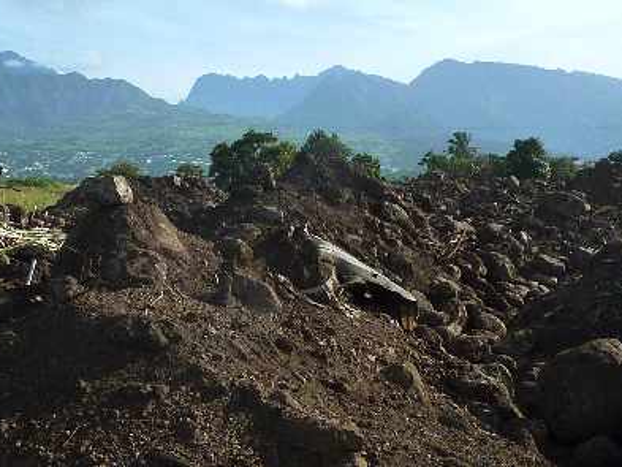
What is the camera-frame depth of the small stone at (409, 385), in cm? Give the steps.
Edge pixels: (383, 367), (430, 401)
Actual size across the line of sight ≈ 40.7 cm
Size in the image = √((430 − 383)² + (401 − 367)²) = 58 px
Focal length ≈ 980 px
Distance = focal length × actual size ÷ size in the image = 980 × 40.7 ÷ 58 = 687.7 cm
